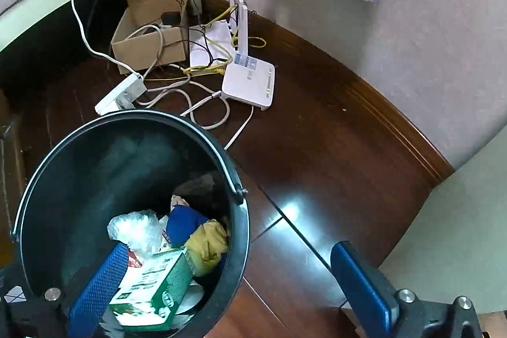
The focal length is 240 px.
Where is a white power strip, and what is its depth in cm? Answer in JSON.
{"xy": [121, 94], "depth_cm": 50.3}
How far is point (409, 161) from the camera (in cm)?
43.2
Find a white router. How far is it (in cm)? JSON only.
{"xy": [250, 82], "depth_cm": 51.0}
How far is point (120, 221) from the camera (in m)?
0.333
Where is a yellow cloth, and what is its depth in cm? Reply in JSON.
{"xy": [208, 242], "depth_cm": 31.1}
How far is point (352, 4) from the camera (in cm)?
34.9
